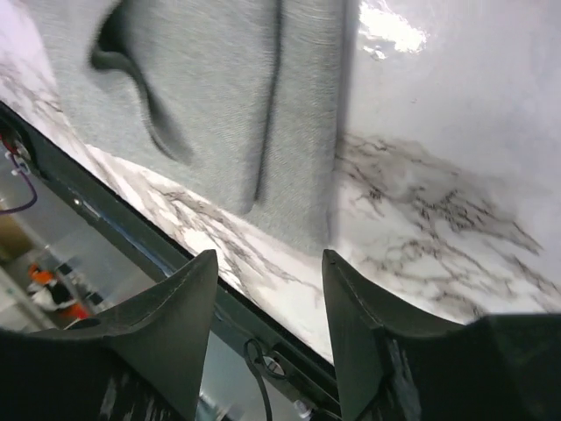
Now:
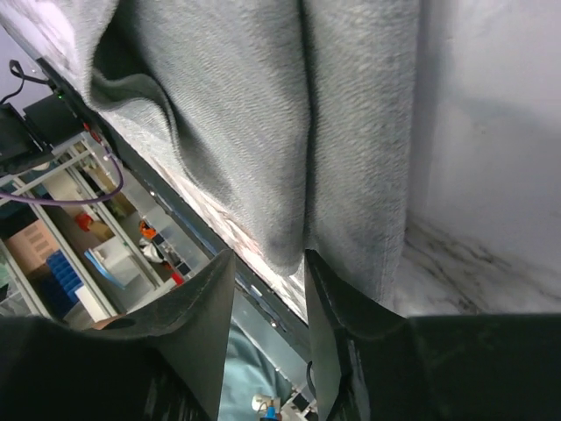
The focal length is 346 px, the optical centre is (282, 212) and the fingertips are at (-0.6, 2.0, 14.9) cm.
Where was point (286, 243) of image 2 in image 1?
[247, 178]
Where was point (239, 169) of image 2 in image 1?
[209, 123]
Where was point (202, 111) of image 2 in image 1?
[177, 82]
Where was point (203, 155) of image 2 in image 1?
[169, 126]
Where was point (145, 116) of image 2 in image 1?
[119, 89]
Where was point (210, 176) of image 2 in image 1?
[175, 142]
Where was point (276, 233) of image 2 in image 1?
[240, 169]
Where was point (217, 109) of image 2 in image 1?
[195, 75]
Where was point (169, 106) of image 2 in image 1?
[141, 82]
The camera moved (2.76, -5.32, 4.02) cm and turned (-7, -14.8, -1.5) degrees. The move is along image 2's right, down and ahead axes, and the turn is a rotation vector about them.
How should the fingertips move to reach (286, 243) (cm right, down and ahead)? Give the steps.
In image 1: (247, 178)
Lens distortion: small
With the camera's turn undone = (247, 178) rotated by (7, 14.8, 1.5) degrees = (339, 134)
Shift in y = 134 - 243 = -109 px
Pixels from centre = 134 - 212 = -78 px
Depth = (focal length * move down - pixels from centre * move ahead) / shift = (346 * (-5.32) - (-78) * 4.02) / (-109) = (-1840.72 - (-313.56)) / (-109) = -1527.16 / (-109) = 14.0 cm
Right of the camera = (x - centre x) * depth / focal length = (286 - 282) * 14.0 / 346 = 0.2 cm
Down from the camera = (y - centre y) * depth / focal length = (243 - 212) * 14.0 / 346 = 1.3 cm
From the fingertips = (right, down, depth) - fingertips = (0.2, 1.3, 14.0) - (-0.6, 2.0, 14.9) = (0.8, -0.7, -0.9) cm
Between the fingers? maybe
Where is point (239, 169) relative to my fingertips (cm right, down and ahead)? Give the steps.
In image 1: (209, 123)
Lens distortion: small
With the camera's turn undone = (209, 123) rotated by (7, 14.8, 1.5) degrees = (301, 78)
Shift in y = 78 - 169 = -91 px
Pixels from centre = 78 - 212 = -134 px
Depth = (focal length * move down - pixels from centre * move ahead) / shift = (346 * (-5.32) - (-134) * 4.02) / (-91) = (-1840.72 - (-538.68)) / (-91) = -1302.04 / (-91) = 14.3 cm
Right of the camera = (x - centre x) * depth / focal length = (239 - 282) * 14.3 / 346 = -1.8 cm
Down from the camera = (y - centre y) * depth / focal length = (169 - 212) * 14.3 / 346 = -1.8 cm
From the fingertips = (right, down, depth) - fingertips = (-1.8, -1.8, 14.3) - (-0.6, 2.0, 14.9) = (-1.2, -3.8, -0.6) cm
Between the fingers? no
